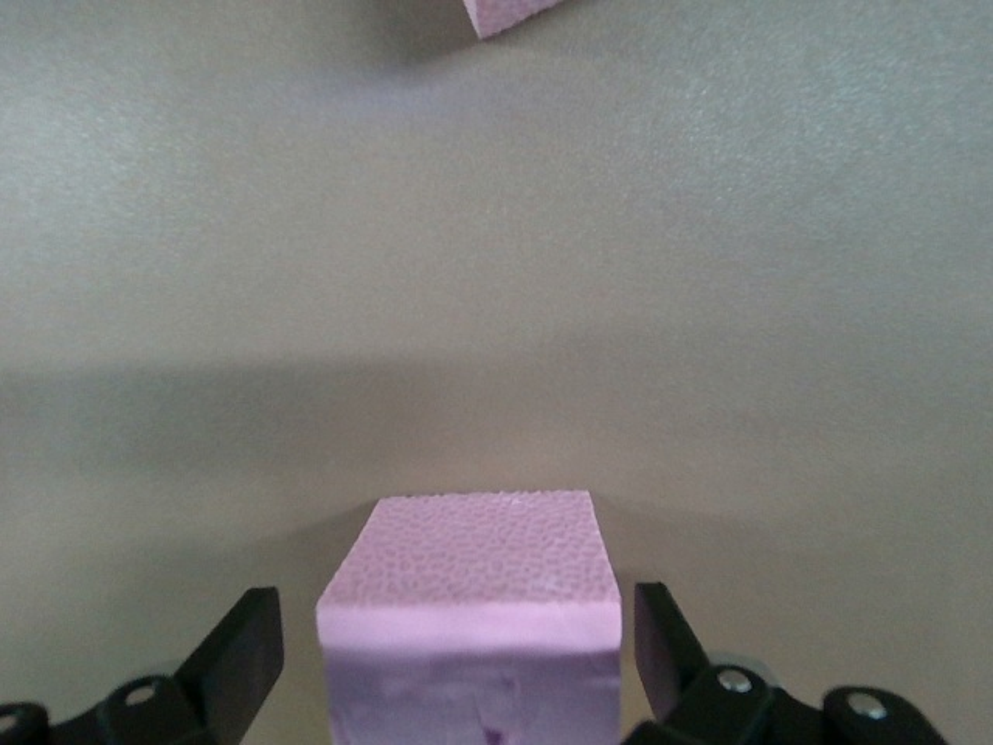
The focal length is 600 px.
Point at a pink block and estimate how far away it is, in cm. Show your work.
Position in the image: (470, 606)
Endpoints: (317, 618), (619, 618)
Size in pixels = 619 - 317 = 302 px
Actual size ≈ 5.9 cm
Depth = focal length · actual size / size in pixels = 600 · 5.9 / 302 = 11.7 cm
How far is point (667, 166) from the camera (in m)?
0.15
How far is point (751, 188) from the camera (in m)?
0.16
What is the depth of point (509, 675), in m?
0.12
